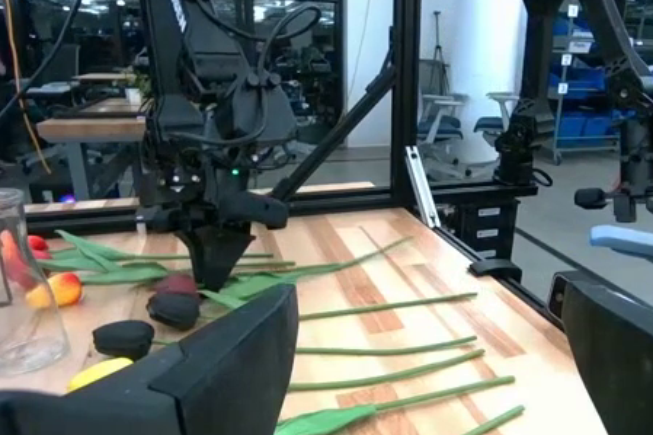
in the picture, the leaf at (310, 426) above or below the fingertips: below
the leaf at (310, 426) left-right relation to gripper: left
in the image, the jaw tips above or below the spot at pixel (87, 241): below
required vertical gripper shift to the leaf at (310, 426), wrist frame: down by 201 mm
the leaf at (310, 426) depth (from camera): 343 mm
